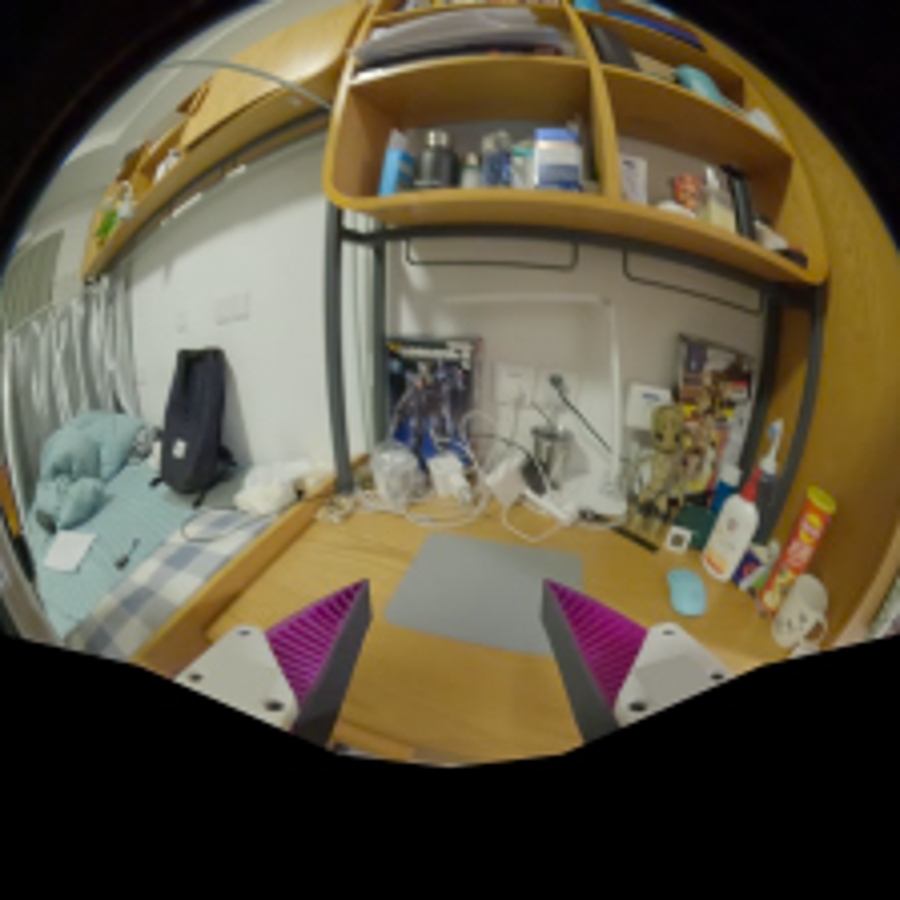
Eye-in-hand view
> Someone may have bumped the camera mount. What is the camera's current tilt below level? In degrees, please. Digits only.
25
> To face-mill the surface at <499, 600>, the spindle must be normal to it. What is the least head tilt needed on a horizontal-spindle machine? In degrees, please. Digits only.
90
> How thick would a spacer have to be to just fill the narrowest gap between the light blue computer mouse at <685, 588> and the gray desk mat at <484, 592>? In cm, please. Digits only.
14.3
